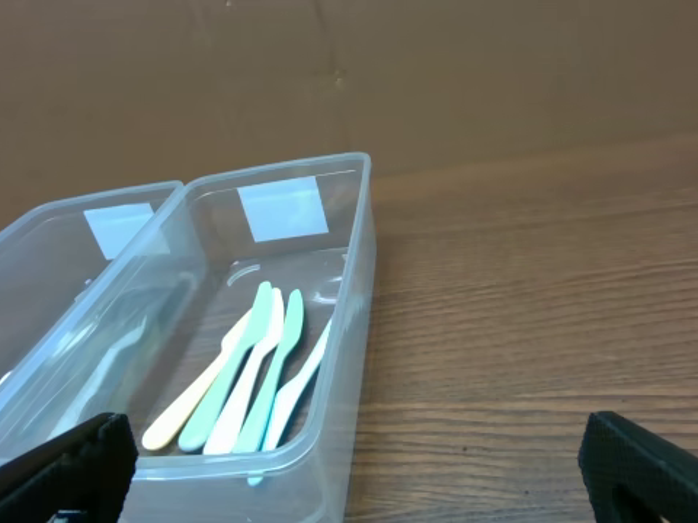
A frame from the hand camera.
fingertips to the thin utensil seen at 160,433 under 71 cm?
Answer:
yes
How far must the arm move sideways so the gripper is aligned with the pale green plastic knife seen at 202,420, in centimeters? Just the number. Count left as positive.
Answer:
10.7
In the direction the gripper is pointing, how far off is the pale green plastic knife seen at 202,420, in centimeters? Just the number.
Answer:
18.4
